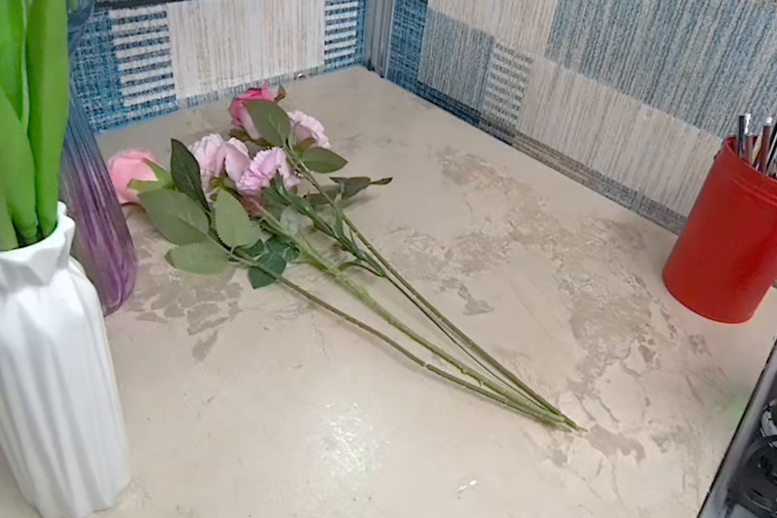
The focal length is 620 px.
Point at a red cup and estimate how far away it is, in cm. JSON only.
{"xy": [749, 221], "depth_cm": 59.6}
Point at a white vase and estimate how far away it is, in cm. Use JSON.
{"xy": [27, 298], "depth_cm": 28.0}
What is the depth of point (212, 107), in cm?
78.3
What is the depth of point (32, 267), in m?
0.272
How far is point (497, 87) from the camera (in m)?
0.942
